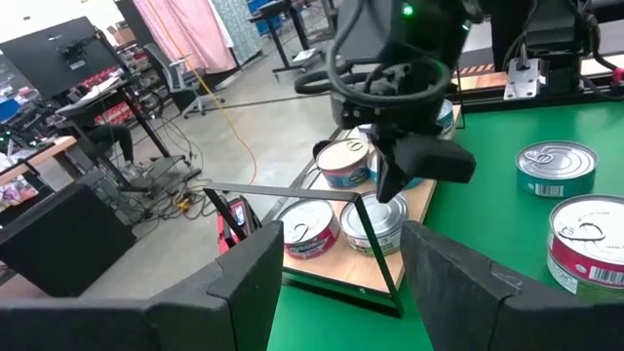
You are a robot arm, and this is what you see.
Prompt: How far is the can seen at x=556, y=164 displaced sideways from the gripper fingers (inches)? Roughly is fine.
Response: Right by 12 in

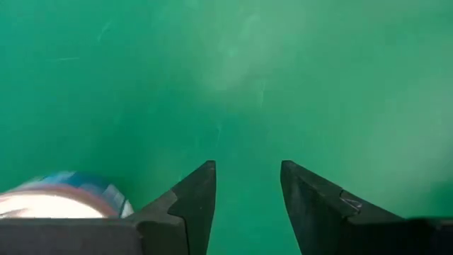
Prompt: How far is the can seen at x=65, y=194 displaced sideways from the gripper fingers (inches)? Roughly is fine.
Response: Left by 4 in

